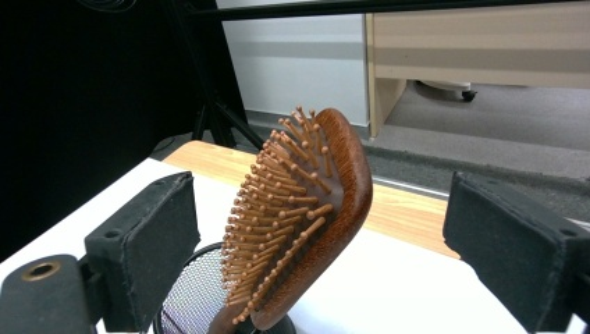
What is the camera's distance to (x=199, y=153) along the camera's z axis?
582mm

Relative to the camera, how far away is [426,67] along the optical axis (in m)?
1.218

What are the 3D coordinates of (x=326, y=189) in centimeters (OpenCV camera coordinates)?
(1.4, 1.0, 12.8)

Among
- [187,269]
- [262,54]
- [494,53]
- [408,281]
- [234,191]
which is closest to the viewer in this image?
[187,269]

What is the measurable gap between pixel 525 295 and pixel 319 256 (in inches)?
2.95

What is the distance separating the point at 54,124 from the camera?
3.700ft

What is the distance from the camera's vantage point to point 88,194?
129.5 centimetres

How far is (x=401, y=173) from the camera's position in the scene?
1.329m

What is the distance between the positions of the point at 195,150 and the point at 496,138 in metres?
1.378

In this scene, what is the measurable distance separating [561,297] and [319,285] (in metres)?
0.263

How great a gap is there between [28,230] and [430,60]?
5.497 feet

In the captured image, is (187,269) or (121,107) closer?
(187,269)

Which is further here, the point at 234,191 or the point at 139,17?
the point at 139,17

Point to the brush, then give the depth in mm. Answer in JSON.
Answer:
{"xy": [327, 188], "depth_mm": 129}

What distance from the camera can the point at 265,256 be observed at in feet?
0.481

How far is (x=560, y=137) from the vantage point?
1.318 m

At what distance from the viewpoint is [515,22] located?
983 mm

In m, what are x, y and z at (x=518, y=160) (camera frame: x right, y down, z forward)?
(0.939, -0.025, 1.257)
